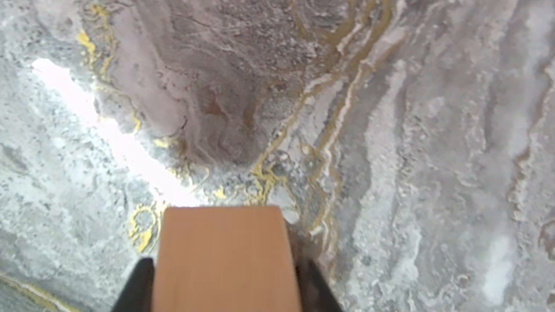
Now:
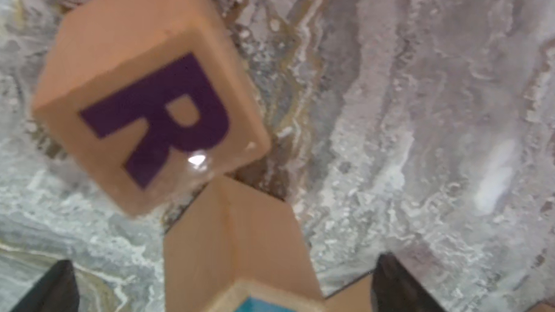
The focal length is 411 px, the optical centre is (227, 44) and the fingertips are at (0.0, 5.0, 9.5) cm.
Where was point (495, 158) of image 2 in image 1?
[494, 253]
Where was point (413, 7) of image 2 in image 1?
[406, 134]
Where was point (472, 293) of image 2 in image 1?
out of view
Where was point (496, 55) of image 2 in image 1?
[478, 167]
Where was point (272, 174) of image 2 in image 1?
[308, 266]
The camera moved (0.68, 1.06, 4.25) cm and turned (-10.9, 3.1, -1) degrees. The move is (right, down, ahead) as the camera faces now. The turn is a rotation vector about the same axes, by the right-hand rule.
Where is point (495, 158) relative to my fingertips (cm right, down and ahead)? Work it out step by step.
In image 1: (494, 253)
Lens distortion: small
Without the rotation = (494, 253) rotated by (10.9, -3.1, 1) degrees = (443, 161)
Disparity in x = 443 - 495 = -52 px
Pixels from centre = 443 - 227 = 216 px
Depth = (focal length × move right - pixels from centre × move ahead) / disparity = (411 × 0.68 - 216 × 4.25) / (-52) = (279.48 - 918) / (-52) = -638.52 / (-52) = 12.3 cm
Right of the camera ≈ 8.1 cm
Down from the camera ≈ 3.2 cm
From the fingertips = (right, down, depth) - fingertips = (8.1, 3.2, 12.3) - (0.0, 5.0, 9.5) = (8.1, -1.8, 2.8) cm
Between the fingers? no
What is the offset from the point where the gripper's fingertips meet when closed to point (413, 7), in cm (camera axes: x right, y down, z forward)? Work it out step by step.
In image 1: (406, 134)
Lens distortion: small, but non-square pixels can throw off triangulation
Estimated depth ≈ 10.0 cm
Right of the camera = (x - centre x) × depth / focal length = (413 - 227) × 10.0 / 411 = 4.5 cm
Down from the camera = (y - centre y) × depth / focal length = (7 - 44) × 10.0 / 411 = -0.9 cm
From the fingertips = (right, down, depth) - fingertips = (4.5, -0.9, 10.0) - (0.0, 5.0, 9.5) = (4.5, -5.9, 0.5) cm
Between the fingers? no
